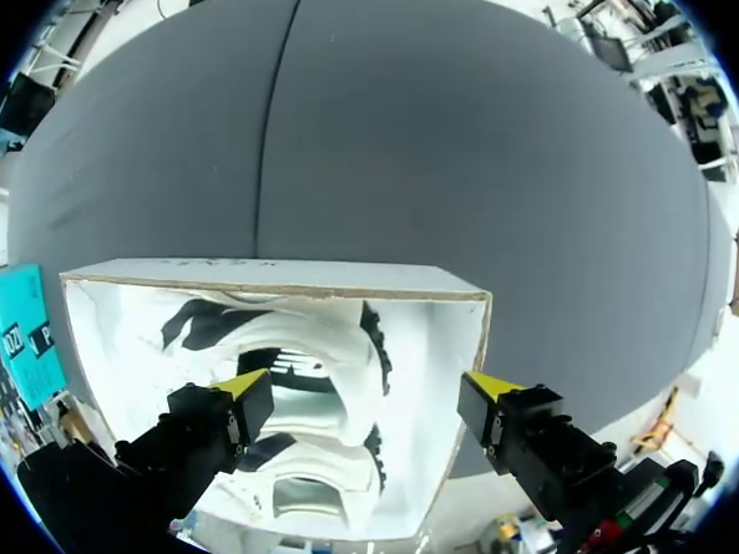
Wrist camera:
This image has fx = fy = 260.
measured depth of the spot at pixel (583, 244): 233 mm.
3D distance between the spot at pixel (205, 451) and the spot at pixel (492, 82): 343 mm.
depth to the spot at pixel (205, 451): 49 mm.
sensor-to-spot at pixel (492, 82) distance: 200 mm.
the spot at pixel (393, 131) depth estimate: 209 mm.
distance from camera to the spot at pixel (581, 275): 240 mm.
